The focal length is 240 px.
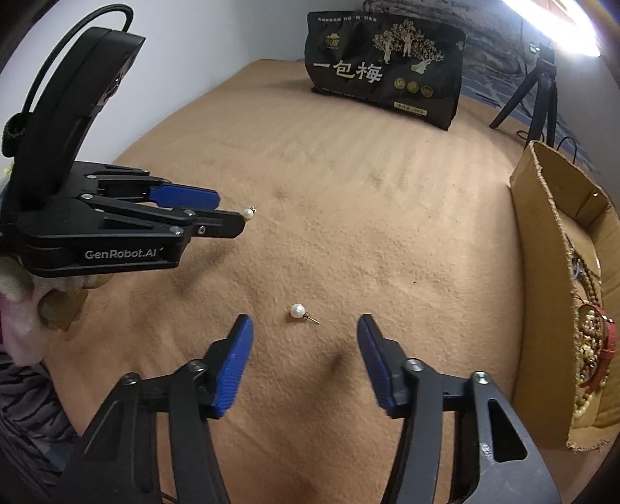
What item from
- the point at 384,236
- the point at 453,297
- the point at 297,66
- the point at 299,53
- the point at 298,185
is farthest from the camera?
the point at 299,53

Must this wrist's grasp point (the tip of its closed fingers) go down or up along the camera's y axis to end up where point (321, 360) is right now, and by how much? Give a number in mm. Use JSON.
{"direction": "down", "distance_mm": 21}

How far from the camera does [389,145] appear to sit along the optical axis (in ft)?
0.724

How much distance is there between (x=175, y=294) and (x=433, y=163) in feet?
0.855

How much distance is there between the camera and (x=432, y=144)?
22.1cm

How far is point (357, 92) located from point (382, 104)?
4.2cm

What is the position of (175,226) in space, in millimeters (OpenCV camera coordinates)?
(-59, -14, 95)

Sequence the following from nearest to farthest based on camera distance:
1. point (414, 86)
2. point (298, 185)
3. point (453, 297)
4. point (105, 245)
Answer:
point (105, 245) → point (453, 297) → point (298, 185) → point (414, 86)

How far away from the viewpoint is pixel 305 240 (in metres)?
0.167

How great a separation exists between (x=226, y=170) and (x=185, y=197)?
0.082 metres

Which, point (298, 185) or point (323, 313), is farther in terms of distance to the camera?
point (298, 185)

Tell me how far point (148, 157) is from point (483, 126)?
0.511 metres

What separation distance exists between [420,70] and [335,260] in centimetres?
27.0

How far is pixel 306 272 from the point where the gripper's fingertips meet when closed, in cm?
3.6

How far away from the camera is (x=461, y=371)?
0.107 meters

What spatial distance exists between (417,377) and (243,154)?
0.251 m

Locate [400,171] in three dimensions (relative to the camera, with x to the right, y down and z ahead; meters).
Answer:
(0.087, -0.079, 0.197)

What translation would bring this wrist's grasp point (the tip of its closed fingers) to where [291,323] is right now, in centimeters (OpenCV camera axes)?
(-0.9, 0.2, 0.8)

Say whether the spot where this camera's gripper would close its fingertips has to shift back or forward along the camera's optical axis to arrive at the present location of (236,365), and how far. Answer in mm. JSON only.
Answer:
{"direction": "back", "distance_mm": 47}

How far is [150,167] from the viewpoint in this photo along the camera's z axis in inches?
10.07

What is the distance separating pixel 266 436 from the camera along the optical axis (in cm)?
10.3

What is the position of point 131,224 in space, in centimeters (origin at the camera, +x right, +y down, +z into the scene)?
(-7.1, -1.4, 7.8)

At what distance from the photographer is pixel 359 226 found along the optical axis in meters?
0.168

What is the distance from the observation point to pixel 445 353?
4.52 inches

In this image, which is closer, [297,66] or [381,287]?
[381,287]

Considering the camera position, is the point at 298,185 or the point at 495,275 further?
the point at 298,185

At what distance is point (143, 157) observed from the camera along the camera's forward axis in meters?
0.275
